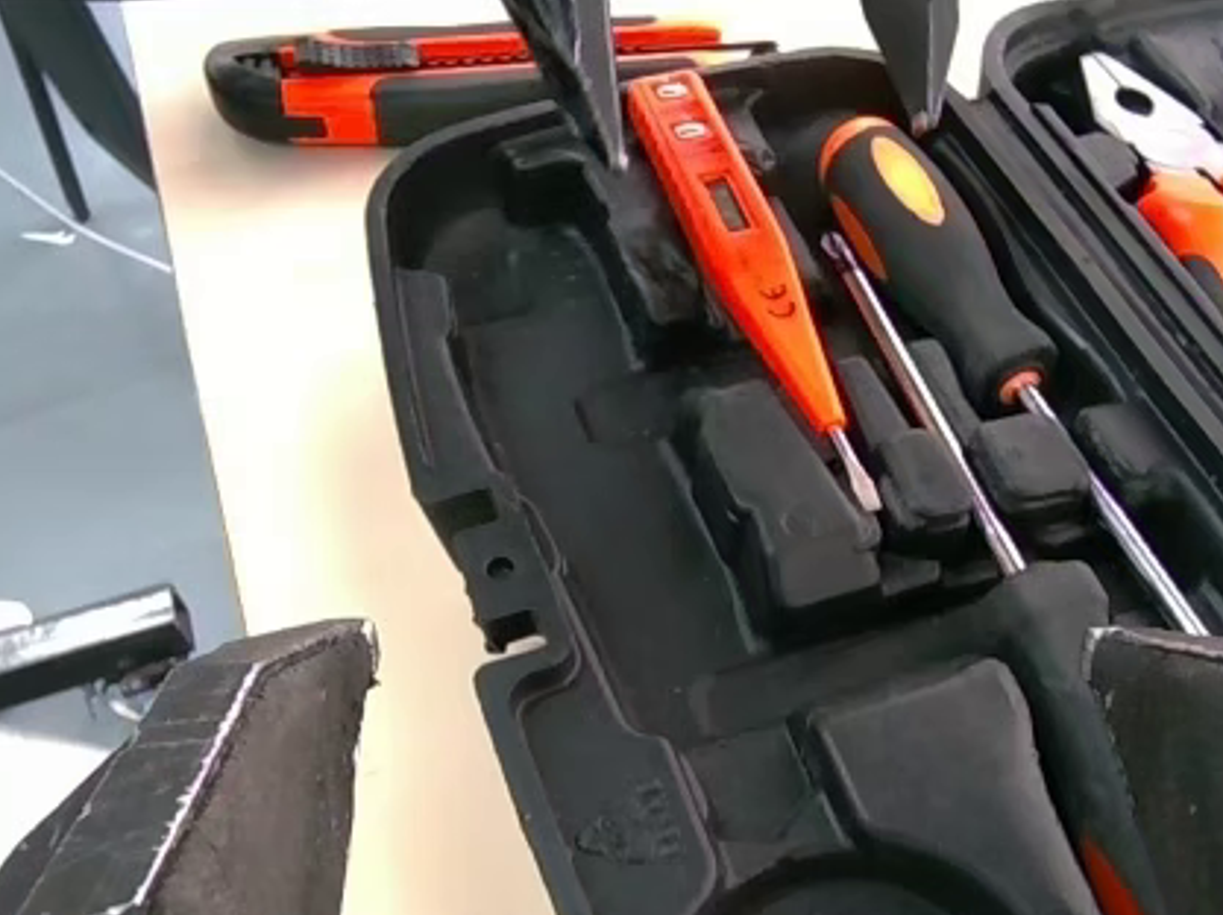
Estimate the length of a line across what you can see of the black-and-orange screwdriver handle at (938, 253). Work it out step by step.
Real span ≈ 2.3 cm
Opposite edges: (887, 288), (977, 228)
Span in pixels = sqrt((977 - 887)^2 + (288 - 228)^2) = 108 px
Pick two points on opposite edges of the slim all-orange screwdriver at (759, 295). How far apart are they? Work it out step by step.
Real span ≈ 1.6 cm
Opposite edges: (729, 310), (800, 276)
Span in pixels = sqrt((800 - 729)^2 + (310 - 276)^2) = 79 px
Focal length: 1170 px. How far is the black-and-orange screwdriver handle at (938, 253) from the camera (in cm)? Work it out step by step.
Distance = focal length * real span / span in pixels = 1170 * 2.3 / 108 = 24.9 cm
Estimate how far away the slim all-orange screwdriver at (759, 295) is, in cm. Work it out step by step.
Distance = focal length * real span / span in pixels = 1170 * 1.6 / 79 = 23.7 cm
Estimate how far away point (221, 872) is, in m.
0.066
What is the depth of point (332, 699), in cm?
9.2
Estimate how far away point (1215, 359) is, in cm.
22.2
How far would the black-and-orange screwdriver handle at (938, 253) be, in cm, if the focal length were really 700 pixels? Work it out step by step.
Distance = focal length * real span / span in pixels = 700 * 2.3 / 108 = 14.9 cm
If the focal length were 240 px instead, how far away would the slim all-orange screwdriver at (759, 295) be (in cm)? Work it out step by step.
Distance = focal length * real span / span in pixels = 240 * 1.6 / 79 = 4.9 cm
